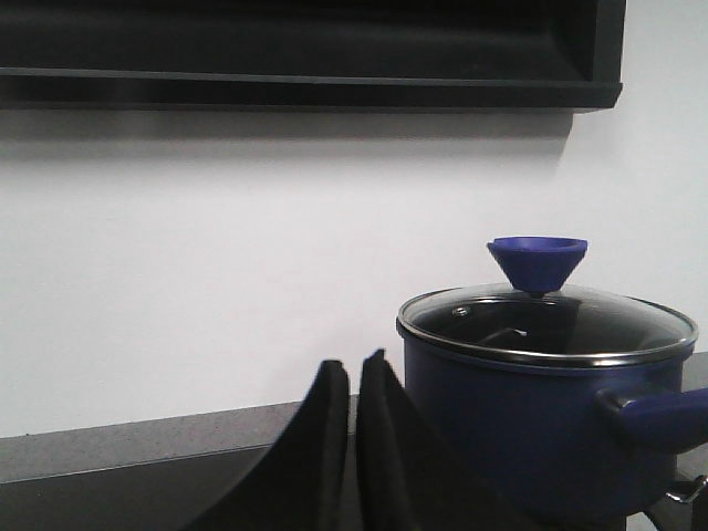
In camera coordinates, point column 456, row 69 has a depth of 550 mm.
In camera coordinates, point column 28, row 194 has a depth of 501 mm.
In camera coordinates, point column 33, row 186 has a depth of 502 mm.
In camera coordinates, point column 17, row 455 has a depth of 486 mm.
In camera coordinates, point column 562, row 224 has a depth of 641 mm.
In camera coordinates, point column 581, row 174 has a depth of 643 mm.
